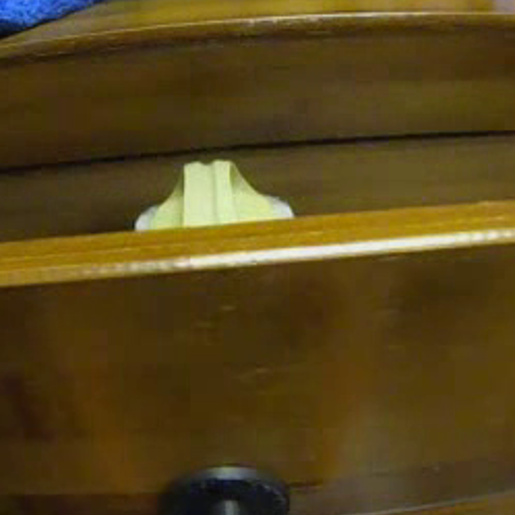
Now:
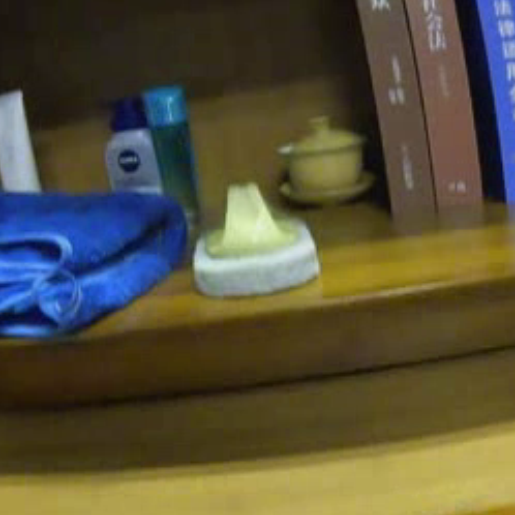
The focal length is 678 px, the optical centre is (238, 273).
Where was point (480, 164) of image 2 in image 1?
out of view
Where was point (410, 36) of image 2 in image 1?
out of view
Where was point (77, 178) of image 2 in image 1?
out of view
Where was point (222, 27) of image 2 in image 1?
out of view
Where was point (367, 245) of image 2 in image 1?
out of view
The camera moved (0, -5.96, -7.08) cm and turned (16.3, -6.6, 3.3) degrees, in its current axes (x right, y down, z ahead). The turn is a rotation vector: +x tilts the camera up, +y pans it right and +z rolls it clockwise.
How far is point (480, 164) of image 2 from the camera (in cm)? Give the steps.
In image 1: out of view, so can't triangulate
Depth ≈ 51.3 cm
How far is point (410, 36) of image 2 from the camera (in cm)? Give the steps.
In image 1: out of view, so can't triangulate
Depth ≈ 47.7 cm
